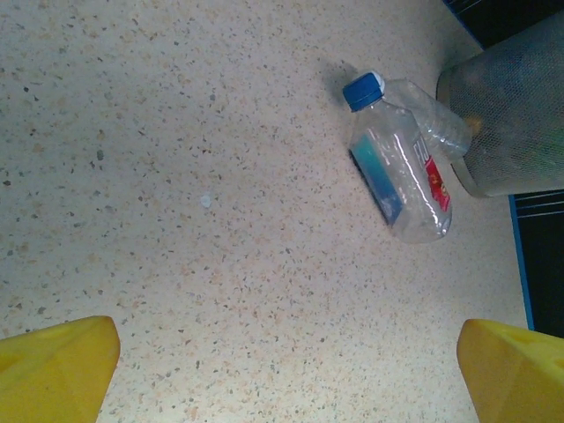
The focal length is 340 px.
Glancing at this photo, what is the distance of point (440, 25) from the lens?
1.812ft

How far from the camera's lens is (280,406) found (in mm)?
222

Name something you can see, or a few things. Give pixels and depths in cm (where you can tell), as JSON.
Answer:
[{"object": "clear bottle", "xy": [436, 128]}, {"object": "bin", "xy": [511, 115], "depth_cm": 41.4}, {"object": "blue-capped bottle", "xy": [397, 176], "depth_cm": 30.2}]

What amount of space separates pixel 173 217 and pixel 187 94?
0.259ft

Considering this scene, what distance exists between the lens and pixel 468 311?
442 millimetres

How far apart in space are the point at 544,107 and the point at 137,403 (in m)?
0.479

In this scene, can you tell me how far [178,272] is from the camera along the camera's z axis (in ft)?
0.630

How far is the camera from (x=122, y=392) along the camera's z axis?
163 millimetres

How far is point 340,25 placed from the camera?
349 mm

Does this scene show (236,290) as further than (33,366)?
Yes

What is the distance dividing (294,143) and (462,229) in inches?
12.69

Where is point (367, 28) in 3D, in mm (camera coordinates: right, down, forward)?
(96, -206, 385)

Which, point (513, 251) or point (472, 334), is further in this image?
point (513, 251)

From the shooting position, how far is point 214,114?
8.90 inches

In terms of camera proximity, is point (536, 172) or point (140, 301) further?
point (536, 172)

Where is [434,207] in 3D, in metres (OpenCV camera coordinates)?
(0.137, -0.003, 0.307)

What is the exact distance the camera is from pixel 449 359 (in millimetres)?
387

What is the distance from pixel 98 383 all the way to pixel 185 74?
7.28 inches
